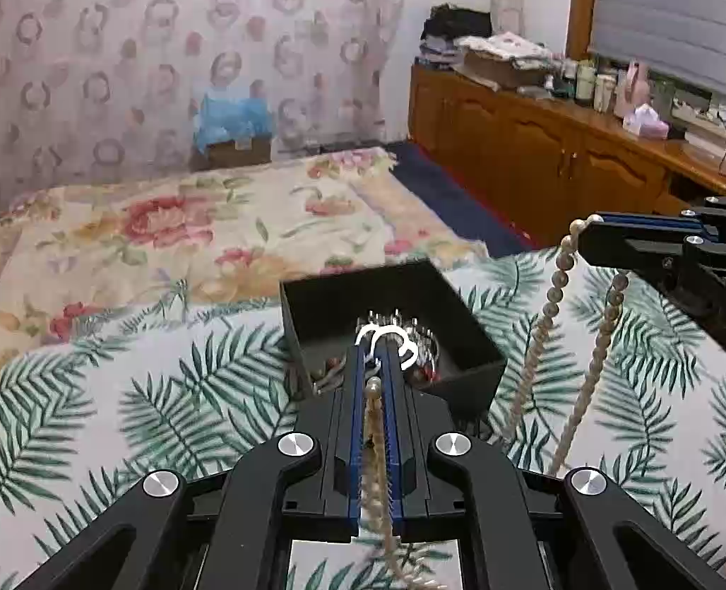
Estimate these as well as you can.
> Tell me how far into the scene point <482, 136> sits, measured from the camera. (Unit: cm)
approx. 182.8 centimetres
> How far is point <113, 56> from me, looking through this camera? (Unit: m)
approx. 1.508 metres
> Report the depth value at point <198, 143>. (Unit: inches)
approx. 73.0 inches
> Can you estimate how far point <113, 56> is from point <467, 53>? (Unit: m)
approx. 1.646 metres
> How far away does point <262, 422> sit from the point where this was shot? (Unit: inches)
approx. 11.7 inches
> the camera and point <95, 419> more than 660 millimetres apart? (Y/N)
N
